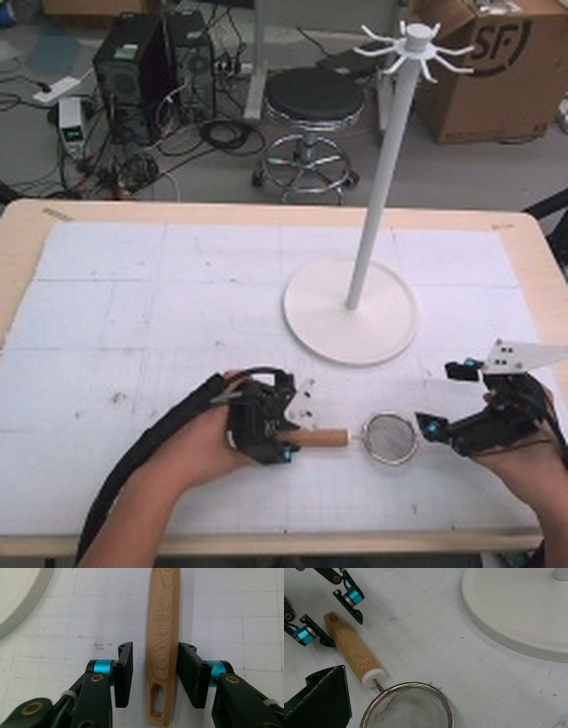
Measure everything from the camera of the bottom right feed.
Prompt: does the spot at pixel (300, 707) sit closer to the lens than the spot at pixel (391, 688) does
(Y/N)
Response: Y

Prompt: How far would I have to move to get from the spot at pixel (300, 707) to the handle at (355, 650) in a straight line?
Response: 151 mm

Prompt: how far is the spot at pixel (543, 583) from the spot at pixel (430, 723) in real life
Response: 181 mm

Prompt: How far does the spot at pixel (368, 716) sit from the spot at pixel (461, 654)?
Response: 95 mm

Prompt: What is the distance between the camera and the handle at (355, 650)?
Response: 212 mm

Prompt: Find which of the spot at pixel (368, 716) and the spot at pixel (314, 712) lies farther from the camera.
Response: the spot at pixel (368, 716)

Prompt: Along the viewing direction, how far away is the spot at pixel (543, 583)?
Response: 236 mm

